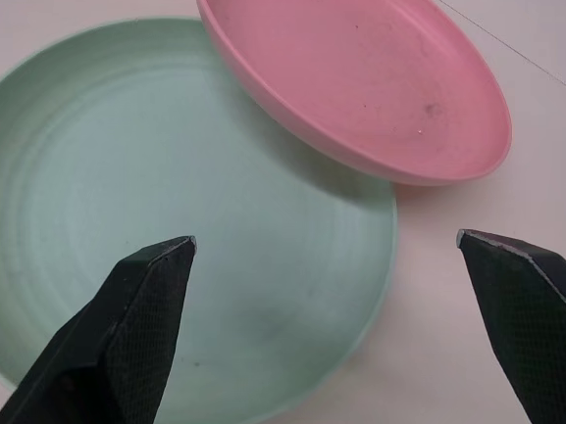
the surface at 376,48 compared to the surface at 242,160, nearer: The surface at 242,160
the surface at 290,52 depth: 21.9 centimeters
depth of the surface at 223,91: 20.8 centimeters
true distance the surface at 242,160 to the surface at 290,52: 7.3 centimeters
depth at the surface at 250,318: 17.4 centimeters
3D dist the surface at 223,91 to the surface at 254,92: 5.4 centimeters
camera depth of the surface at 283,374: 16.2 centimeters
